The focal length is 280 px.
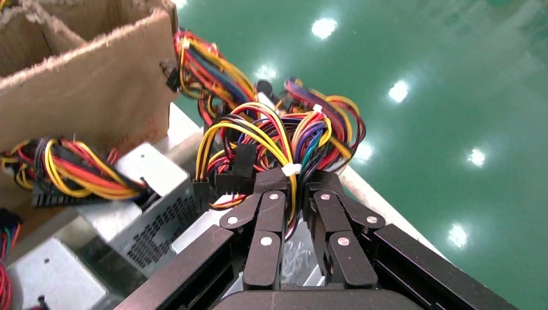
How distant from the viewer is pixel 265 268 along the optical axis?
7.8cm

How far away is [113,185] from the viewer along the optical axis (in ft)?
0.74

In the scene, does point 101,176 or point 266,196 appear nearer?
point 266,196

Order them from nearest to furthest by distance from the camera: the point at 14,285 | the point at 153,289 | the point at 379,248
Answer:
the point at 153,289
the point at 379,248
the point at 14,285

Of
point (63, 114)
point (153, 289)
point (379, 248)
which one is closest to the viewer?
point (153, 289)

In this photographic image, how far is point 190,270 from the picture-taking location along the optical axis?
7.8 cm

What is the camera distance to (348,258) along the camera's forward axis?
3.21 inches

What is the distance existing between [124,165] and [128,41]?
132 millimetres

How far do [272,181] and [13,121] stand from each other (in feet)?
0.82

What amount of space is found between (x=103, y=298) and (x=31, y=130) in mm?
167

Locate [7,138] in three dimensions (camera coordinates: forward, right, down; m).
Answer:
(0.241, -0.232, -0.017)

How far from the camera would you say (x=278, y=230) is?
0.308ft

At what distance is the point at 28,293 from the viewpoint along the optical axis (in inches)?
7.84

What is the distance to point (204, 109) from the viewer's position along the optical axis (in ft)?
0.94

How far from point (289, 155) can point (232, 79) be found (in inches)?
5.37

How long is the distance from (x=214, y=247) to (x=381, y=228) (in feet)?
0.18

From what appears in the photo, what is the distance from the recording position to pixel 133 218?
230 millimetres

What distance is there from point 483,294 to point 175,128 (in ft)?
1.86

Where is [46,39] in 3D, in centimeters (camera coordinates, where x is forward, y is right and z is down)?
(30.0, -24.6, -12.8)

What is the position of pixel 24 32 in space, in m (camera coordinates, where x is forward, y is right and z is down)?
(0.286, -0.257, -0.129)

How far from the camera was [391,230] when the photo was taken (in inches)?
3.74

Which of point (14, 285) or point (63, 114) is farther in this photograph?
point (63, 114)

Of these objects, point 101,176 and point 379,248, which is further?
point 101,176
